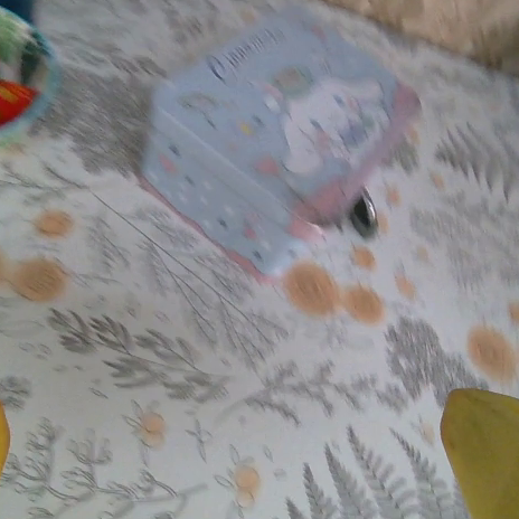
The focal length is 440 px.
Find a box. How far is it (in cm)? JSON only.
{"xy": [270, 133], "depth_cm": 25.8}
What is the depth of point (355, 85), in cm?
30.6
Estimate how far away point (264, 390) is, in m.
0.258
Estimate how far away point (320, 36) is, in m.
0.322
